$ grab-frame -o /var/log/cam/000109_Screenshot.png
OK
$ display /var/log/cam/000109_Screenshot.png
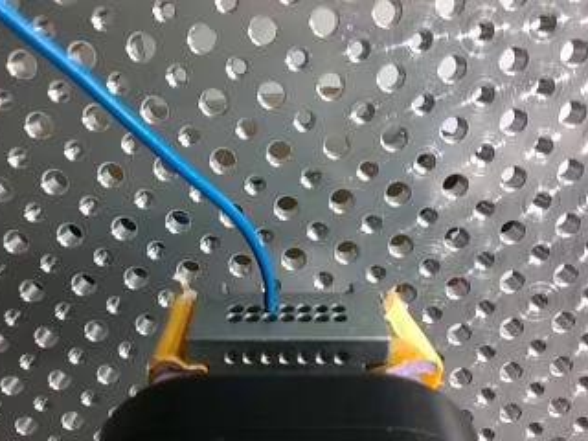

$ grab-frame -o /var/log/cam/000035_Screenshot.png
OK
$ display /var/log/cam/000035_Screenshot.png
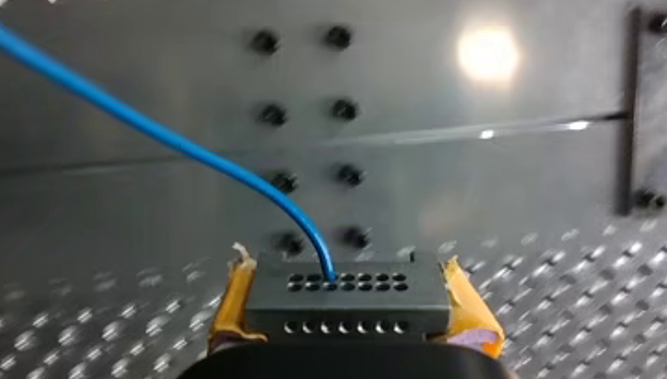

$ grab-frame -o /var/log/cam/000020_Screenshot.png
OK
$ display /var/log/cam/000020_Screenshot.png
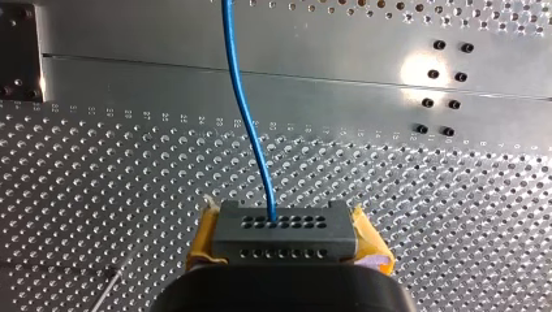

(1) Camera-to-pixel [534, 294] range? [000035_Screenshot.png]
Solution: Approx. 27.5 cm.
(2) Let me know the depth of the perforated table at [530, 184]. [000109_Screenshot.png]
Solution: Approx. 20.1 cm.
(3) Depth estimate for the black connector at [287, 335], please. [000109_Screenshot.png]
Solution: Approx. 11.0 cm.
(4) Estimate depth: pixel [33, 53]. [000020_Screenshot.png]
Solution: Approx. 40.7 cm.
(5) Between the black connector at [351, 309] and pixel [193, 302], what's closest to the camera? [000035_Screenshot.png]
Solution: The black connector at [351, 309].
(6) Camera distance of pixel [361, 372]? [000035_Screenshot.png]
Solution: Approx. 7.8 cm.
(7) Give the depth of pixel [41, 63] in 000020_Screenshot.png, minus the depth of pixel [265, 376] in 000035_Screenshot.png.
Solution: 33.6 cm.
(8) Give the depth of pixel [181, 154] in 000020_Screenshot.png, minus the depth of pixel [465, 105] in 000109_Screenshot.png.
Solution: 25.6 cm.
